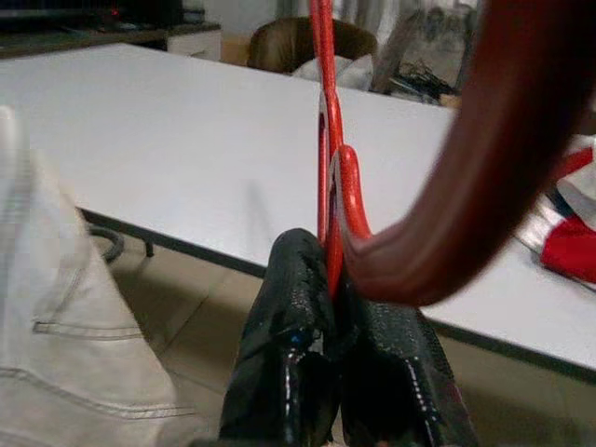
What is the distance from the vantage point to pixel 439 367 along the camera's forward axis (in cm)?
6.4

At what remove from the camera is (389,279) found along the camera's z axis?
0.063 meters

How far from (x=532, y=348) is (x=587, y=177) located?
0.209 meters

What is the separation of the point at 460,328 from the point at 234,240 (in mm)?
183

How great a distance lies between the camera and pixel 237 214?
35.1 cm

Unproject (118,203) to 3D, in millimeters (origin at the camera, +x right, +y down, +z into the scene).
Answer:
(-162, -15, 344)

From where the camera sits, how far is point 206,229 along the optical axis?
32.6 centimetres

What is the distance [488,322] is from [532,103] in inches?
10.07

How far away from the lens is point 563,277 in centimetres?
31.3

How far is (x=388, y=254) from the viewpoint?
0.063m

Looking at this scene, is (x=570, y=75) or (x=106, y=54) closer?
(x=570, y=75)

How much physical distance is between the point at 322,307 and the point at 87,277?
10.80 inches

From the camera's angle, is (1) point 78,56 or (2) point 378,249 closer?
(2) point 378,249

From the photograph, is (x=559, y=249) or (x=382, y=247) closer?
(x=382, y=247)

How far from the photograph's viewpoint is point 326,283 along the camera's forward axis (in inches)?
2.81

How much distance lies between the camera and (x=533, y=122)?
0.041m

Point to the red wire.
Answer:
(324, 157)

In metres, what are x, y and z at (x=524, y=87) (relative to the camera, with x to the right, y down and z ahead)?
(0.024, -0.014, 0.040)
